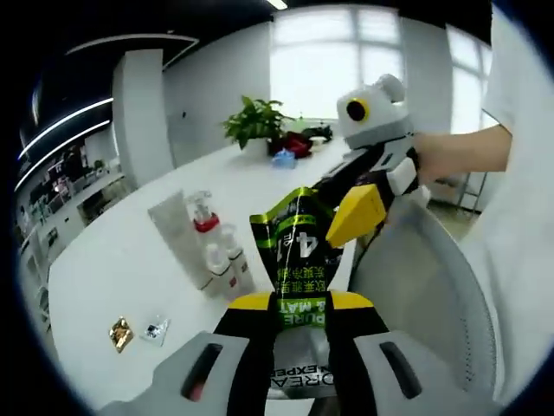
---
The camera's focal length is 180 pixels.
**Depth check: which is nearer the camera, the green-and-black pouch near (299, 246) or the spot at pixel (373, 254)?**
The green-and-black pouch near (299, 246).

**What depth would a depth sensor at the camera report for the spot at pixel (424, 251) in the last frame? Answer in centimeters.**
About 18.8 cm.

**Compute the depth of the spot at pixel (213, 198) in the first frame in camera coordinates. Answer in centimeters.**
About 60.8 cm.

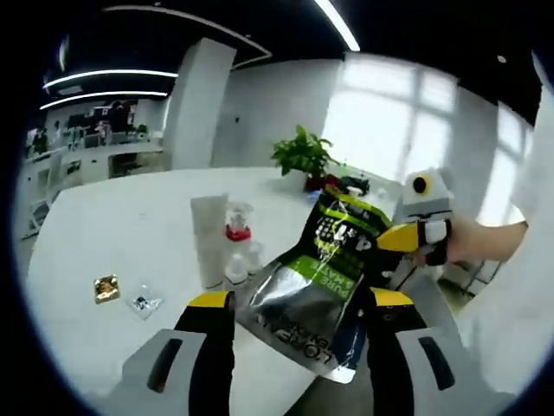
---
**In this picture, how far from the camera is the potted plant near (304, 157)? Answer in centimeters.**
About 92.3 cm.

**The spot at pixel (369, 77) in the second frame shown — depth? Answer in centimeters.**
About 181.2 cm.

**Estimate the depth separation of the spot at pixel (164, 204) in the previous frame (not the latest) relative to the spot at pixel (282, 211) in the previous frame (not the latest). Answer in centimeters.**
About 4.5 cm.

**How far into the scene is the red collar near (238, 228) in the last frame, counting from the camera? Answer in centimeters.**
About 26.8 cm.

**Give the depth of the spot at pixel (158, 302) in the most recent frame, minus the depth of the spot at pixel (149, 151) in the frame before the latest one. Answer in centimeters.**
-170.5 cm.

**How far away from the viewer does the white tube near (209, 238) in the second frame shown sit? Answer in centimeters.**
About 23.4 cm.

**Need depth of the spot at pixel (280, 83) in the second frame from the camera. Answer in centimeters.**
About 242.6 cm.

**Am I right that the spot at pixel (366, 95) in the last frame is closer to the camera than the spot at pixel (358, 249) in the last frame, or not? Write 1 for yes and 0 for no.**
0

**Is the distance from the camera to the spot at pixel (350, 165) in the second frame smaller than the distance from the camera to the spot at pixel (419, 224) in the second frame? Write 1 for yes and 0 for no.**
0

